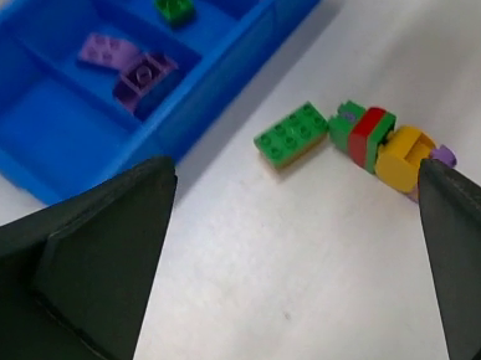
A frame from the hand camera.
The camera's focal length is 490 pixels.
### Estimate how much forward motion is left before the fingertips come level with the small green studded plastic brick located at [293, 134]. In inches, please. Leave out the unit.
7.1

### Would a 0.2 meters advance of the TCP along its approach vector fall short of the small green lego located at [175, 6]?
Yep

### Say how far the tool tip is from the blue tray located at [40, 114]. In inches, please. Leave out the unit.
16.4

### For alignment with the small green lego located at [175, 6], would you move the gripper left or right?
left

